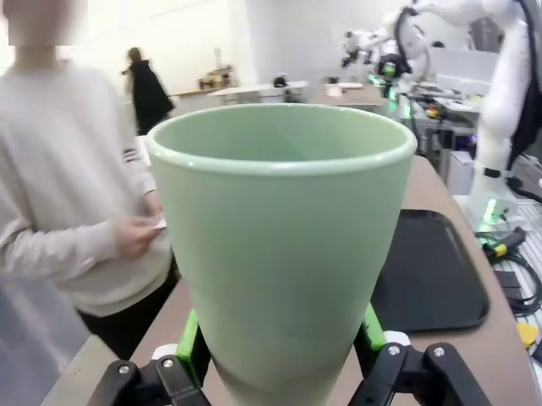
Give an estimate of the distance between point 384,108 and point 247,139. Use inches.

104.3

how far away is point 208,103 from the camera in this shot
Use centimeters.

412.2

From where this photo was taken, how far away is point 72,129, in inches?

20.2

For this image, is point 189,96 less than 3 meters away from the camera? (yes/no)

No

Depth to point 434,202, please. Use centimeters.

69.6

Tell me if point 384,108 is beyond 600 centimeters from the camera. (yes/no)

No

